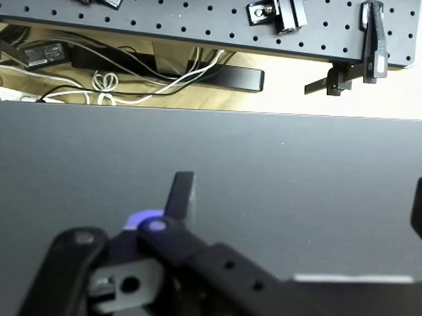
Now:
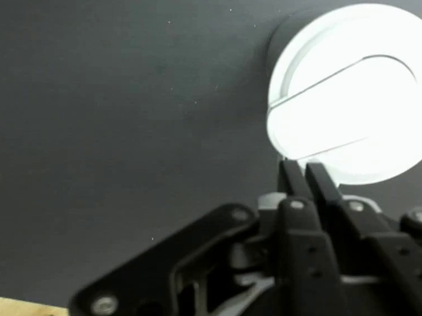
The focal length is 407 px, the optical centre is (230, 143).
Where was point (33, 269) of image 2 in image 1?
out of view
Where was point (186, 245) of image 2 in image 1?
on the gripper
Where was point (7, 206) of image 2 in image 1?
out of view
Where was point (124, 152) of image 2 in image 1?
out of view
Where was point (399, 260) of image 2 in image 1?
on the gripper
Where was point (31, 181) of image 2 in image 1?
out of view
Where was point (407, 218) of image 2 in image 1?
on the gripper
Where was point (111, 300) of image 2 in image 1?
on the gripper
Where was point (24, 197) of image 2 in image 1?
out of view
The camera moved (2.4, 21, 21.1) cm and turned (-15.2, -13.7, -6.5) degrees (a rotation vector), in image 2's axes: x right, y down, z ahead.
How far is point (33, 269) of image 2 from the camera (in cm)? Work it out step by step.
In image 1: out of view, so can't triangulate
Depth ~ 54.0 cm
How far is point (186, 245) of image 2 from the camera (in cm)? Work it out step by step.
In image 1: it moves with the camera, so can't triangulate
Depth ~ 10.5 cm
